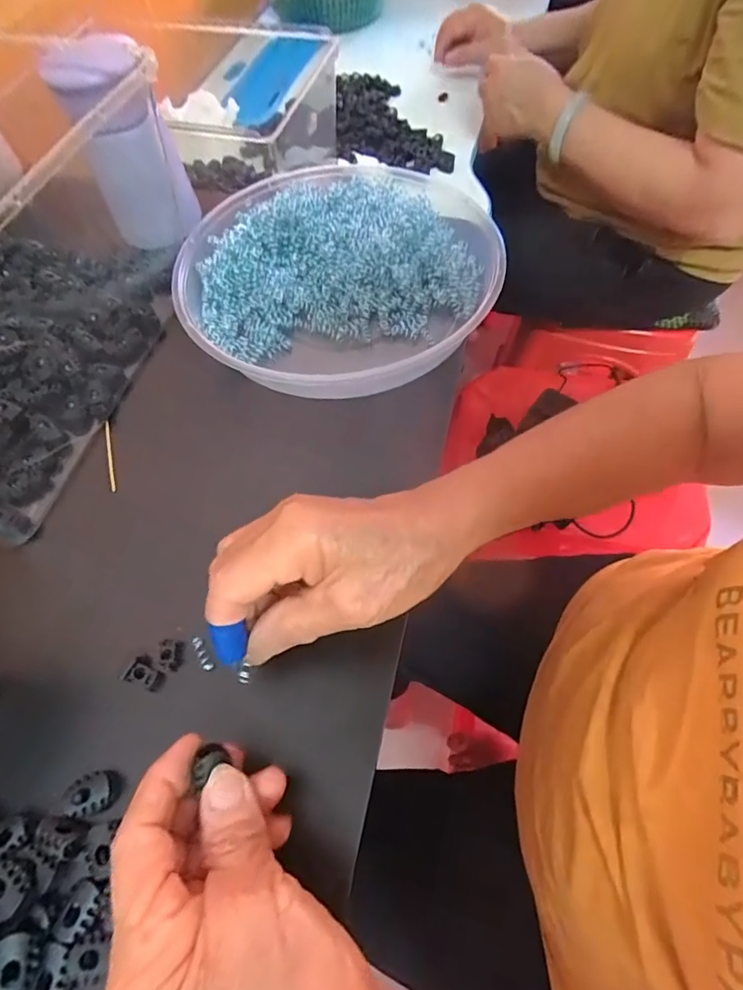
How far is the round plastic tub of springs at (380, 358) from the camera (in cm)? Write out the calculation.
Opposite edges: (170, 282), (502, 282)
Physical size ≈ 25.6 cm
Apparent size = 502 − 170 = 332 px
Focal length ≈ 510 px
Depth = focal length × physical size ÷ apparent size = 510 × 25.6 ÷ 332 = 39.3 cm
